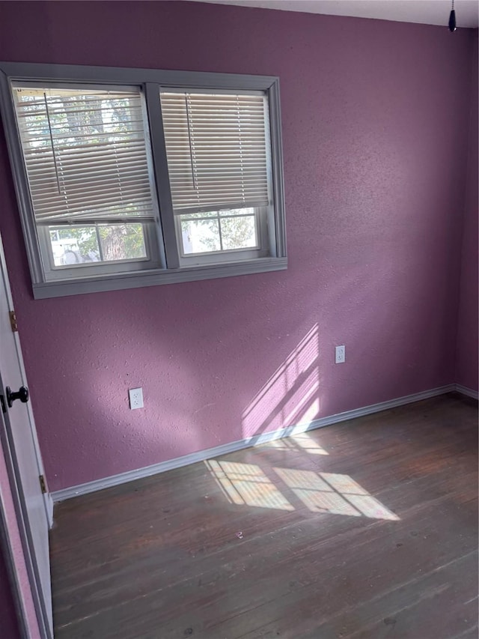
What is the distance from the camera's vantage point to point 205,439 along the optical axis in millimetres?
2436

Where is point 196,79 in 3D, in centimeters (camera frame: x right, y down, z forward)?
(-21, -118, 204)

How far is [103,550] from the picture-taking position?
5.98 ft

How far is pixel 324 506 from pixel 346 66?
93.2 inches

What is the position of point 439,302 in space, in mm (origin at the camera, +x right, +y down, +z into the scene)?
(1441, -124, 2975)

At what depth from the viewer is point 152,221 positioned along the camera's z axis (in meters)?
2.15

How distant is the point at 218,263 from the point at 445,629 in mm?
1827

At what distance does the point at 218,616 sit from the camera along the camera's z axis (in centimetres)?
149

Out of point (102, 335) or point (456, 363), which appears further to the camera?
point (456, 363)

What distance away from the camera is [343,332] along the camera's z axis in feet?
8.82

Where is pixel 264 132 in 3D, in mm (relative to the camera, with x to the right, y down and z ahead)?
(137, -1022, 2258)

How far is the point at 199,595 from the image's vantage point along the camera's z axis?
1576mm

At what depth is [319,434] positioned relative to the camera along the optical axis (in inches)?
105

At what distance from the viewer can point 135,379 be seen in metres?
2.21

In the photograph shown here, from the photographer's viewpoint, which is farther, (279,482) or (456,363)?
(456,363)

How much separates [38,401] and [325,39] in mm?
2433

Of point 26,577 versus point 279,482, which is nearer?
point 26,577

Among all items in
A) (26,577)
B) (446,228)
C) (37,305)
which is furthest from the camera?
(446,228)

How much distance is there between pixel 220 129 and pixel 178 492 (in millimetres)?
1921

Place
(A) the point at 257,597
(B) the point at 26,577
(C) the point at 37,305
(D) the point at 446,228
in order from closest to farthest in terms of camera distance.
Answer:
(B) the point at 26,577
(A) the point at 257,597
(C) the point at 37,305
(D) the point at 446,228

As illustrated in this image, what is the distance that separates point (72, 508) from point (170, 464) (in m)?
0.54

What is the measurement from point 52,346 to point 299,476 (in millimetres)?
1452

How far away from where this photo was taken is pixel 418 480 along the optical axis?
84.6 inches
